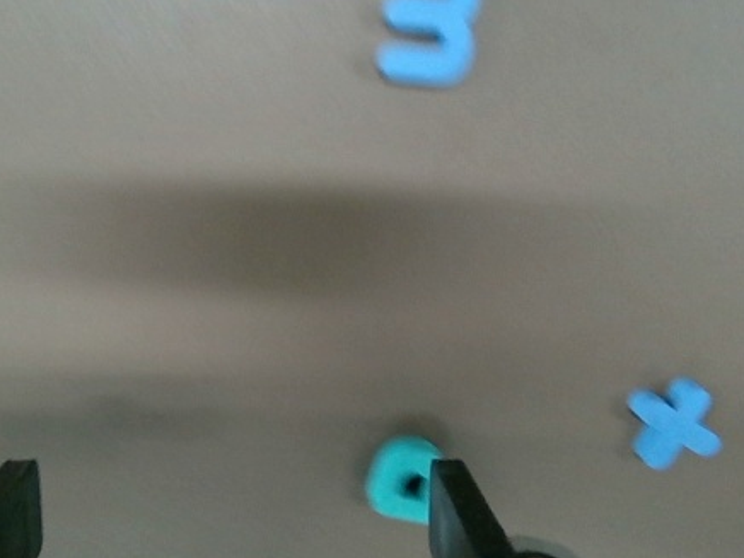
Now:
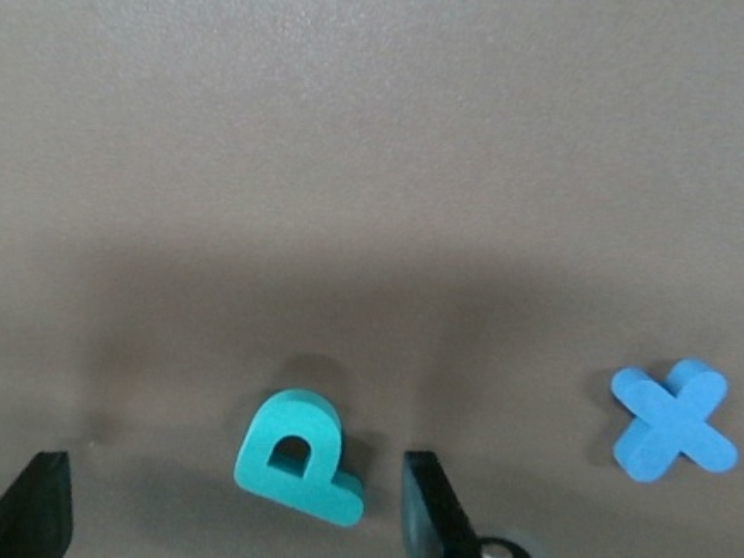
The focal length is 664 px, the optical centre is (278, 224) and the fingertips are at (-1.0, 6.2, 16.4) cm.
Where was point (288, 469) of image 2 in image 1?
[410, 497]
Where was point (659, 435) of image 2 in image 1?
[666, 436]
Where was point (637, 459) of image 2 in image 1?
[651, 453]
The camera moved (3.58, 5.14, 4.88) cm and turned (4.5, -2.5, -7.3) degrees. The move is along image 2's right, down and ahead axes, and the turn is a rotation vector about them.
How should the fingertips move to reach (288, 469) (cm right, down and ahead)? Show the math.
Same point in image 1: (410, 497)
Lens distortion: small
Without the rotation = (410, 497) rotated by (-4.5, 2.5, 7.3) degrees = (405, 580)
Shift in x = 405 - 288 = 117 px
Pixels from centre = 405 - 278 = 127 px
Depth = (focal length * move right - pixels from centre * move ahead) / shift = (664 * 3.58 - 127 * 4.88) / 117 = (2377.12 - 619.76) / 117 = 1757.36 / 117 = 15.0 cm
Right of the camera = (x - centre x) * depth / focal length = (288 - 278) * 15.0 / 664 = 0.2 cm
Down from the camera = (y - centre y) * depth / focal length = (469 - 224) * 15.0 / 664 = 5.5 cm
From the fingertips = (right, down, depth) - fingertips = (0.2, 5.5, 15.0) - (-1.0, 6.2, 16.4) = (1.2, -0.7, -1.4) cm
Between the fingers? yes
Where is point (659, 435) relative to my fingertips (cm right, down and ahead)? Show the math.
Same point in image 1: (666, 436)
Lens distortion: small
Without the rotation = (666, 436) rotated by (-4.5, 2.5, 7.3) degrees = (684, 555)
Shift in y = 555 - 435 = 120 px
Pixels from centre = 555 - 224 = 331 px
Depth = (focal length * move down - pixels from centre * move ahead) / shift = (664 * 5.14 - 331 * 4.88) / 120 = (3412.96 - 1615.28) / 120 = 1797.68 / 120 = 15.0 cm
Right of the camera: about 8.8 cm
Down from the camera: about 4.8 cm
From the fingertips = (right, down, depth) - fingertips = (8.8, 4.8, 15.0) - (-1.0, 6.2, 16.4) = (9.8, -1.4, -1.4) cm
Between the fingers? no
